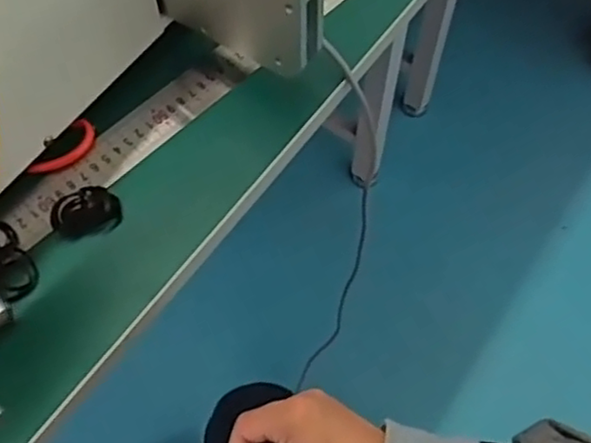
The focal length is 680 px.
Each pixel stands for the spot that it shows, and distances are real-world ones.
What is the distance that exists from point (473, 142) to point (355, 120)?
0.980 feet

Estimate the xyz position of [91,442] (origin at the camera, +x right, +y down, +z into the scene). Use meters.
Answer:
(-0.316, 0.344, 1.074)

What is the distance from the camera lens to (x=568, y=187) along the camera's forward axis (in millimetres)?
1276

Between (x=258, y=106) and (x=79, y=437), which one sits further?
(x=79, y=437)

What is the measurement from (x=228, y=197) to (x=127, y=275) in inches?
3.26

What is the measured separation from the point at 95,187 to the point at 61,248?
0.045 m

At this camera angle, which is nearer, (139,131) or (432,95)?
(139,131)

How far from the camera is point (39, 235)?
0.449 meters

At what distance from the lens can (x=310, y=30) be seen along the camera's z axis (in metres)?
0.448

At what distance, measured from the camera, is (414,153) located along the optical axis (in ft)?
4.692

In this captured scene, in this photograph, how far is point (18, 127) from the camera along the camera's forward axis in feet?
1.466

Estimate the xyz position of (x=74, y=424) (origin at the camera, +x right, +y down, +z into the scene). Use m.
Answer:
(-0.343, 0.315, 1.076)

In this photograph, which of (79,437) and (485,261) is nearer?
(79,437)

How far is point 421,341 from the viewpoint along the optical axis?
1.344 m

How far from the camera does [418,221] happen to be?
1.292m

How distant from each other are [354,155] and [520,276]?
0.381 meters

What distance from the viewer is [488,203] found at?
131.3 cm

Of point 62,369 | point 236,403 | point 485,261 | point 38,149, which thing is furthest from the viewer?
point 485,261

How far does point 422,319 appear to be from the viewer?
1.344 m

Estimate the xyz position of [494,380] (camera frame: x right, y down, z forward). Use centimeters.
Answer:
(39.2, 31.2, 133.2)

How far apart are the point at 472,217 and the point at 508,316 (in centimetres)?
20.2

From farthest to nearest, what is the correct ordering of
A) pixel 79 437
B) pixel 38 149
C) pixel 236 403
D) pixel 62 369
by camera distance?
pixel 79 437 > pixel 236 403 > pixel 38 149 > pixel 62 369

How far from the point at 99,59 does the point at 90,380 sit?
21.4cm
